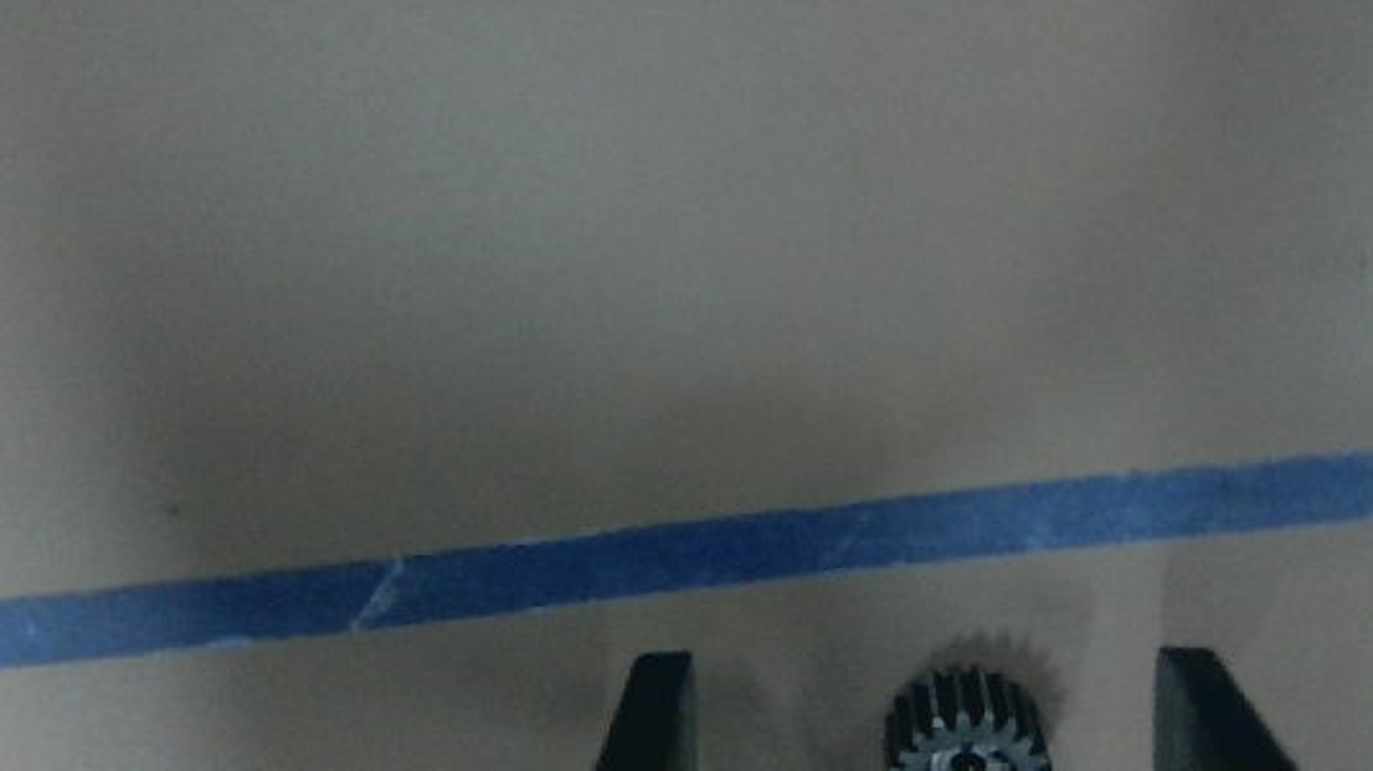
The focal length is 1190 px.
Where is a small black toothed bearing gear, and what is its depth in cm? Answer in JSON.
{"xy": [968, 764], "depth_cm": 16.1}
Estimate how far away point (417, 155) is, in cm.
14.5
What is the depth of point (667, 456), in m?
0.155
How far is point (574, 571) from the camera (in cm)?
15.9
